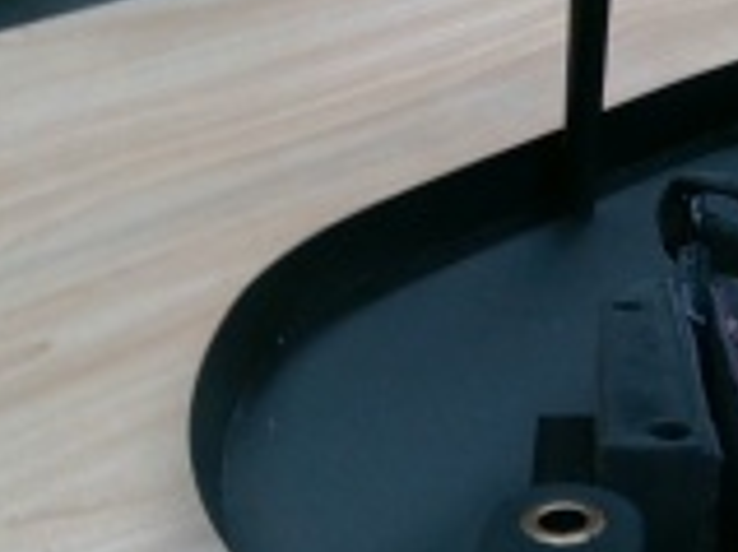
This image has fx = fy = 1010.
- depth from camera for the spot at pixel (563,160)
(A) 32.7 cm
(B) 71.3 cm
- (A) 32.7 cm
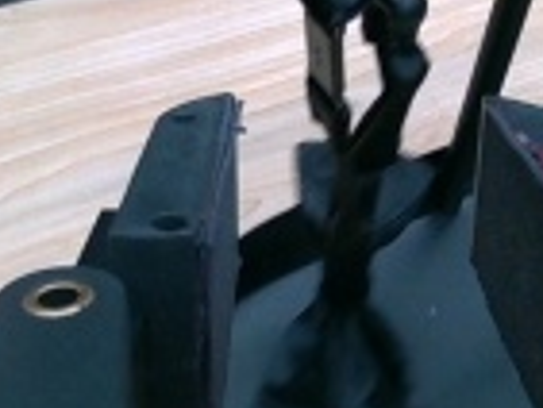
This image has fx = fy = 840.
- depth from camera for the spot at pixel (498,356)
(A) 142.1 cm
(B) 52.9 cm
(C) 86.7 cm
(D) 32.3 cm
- (D) 32.3 cm
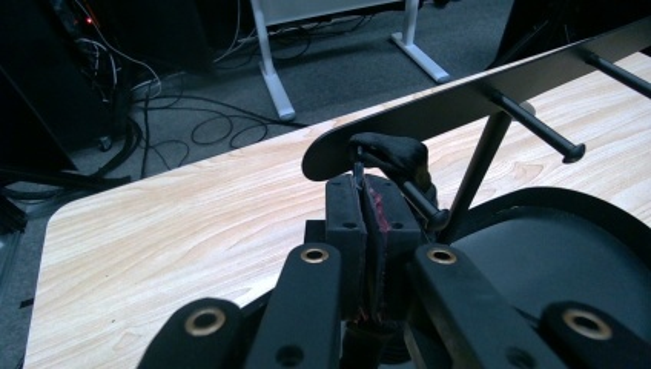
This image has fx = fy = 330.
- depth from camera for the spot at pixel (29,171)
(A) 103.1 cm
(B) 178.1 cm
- (A) 103.1 cm
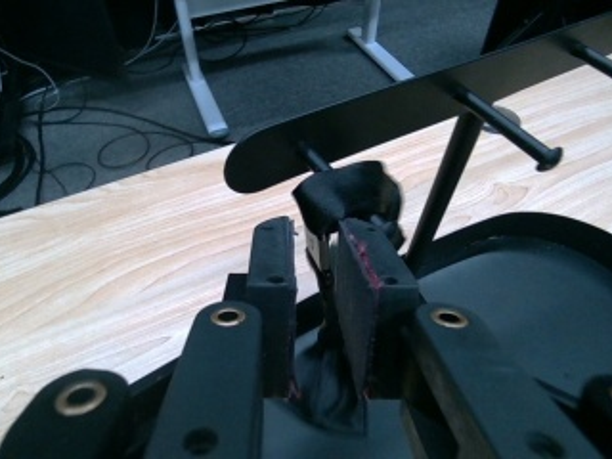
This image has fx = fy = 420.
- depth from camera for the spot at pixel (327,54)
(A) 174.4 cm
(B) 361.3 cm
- (A) 174.4 cm
